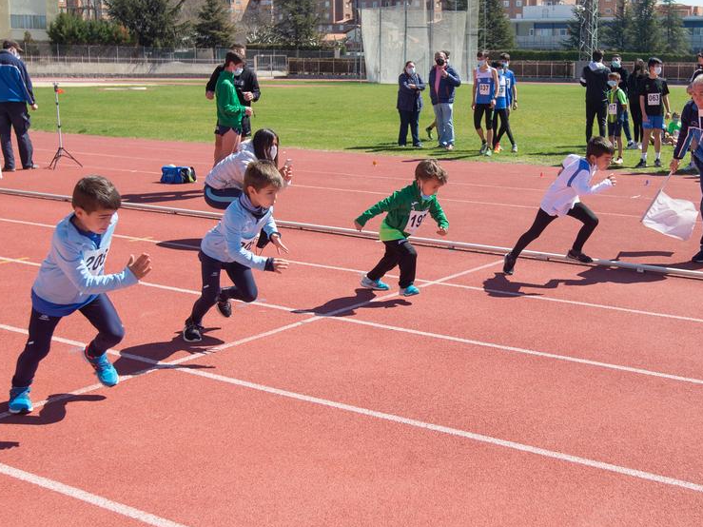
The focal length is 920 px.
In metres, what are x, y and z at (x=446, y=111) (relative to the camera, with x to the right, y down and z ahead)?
(2.20, -3.52, 21.34)

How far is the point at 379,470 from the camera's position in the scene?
198 inches

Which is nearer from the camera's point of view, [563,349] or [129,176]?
[563,349]

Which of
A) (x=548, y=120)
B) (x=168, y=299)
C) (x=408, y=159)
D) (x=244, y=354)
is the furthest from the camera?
(x=548, y=120)

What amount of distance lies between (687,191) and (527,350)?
384 inches

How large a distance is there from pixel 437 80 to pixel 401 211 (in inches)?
501

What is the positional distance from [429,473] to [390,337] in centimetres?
253

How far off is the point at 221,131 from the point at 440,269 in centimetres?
575

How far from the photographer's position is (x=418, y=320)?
8.00 m

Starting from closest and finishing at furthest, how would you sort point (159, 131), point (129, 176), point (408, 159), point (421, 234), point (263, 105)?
point (421, 234) < point (129, 176) < point (408, 159) < point (159, 131) < point (263, 105)

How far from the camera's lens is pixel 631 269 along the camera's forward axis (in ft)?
33.2

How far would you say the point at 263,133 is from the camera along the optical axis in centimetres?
990

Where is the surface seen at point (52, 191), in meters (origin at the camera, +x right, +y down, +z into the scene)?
(-4.93, -1.19, 14.93)

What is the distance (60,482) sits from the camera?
4.77 metres

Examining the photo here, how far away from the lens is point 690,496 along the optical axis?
4848 mm

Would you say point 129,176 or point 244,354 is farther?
point 129,176

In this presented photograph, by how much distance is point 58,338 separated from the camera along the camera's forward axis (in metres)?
7.24

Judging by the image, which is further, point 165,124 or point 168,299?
point 165,124

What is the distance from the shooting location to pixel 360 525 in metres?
4.41

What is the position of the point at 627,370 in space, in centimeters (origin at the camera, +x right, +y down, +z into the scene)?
(202, 78, 681)

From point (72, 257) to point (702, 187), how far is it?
771cm

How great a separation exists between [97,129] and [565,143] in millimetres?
13164

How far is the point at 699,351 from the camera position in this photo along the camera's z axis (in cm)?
731
